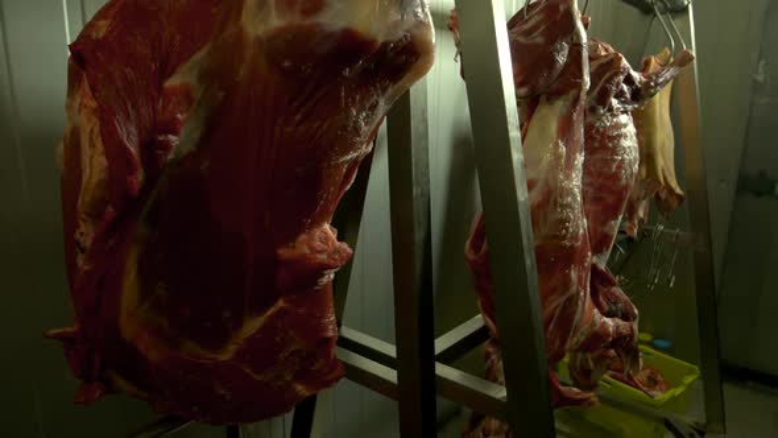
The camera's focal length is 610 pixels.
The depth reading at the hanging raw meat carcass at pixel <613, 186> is 1.539 m.
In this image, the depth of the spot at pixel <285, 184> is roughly 0.854 m.
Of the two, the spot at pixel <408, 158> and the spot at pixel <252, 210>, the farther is the spot at pixel <408, 158>.
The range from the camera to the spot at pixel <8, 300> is 1.063 m.
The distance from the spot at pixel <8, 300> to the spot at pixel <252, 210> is 0.541 m.
